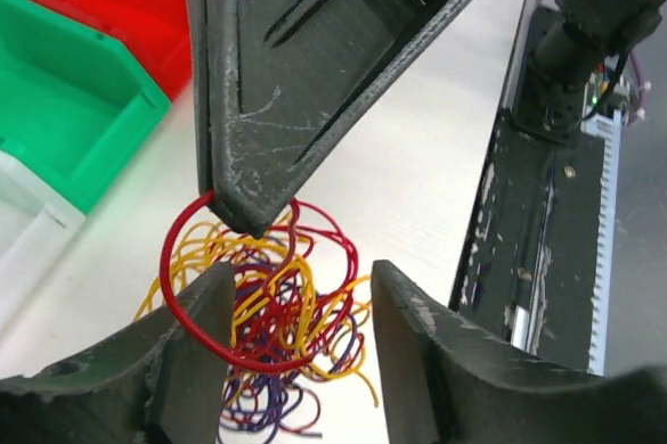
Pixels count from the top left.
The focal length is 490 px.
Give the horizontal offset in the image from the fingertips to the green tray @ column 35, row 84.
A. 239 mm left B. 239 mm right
A. 239 mm left
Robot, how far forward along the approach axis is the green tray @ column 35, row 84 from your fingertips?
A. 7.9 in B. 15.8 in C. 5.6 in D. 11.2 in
D. 11.2 in
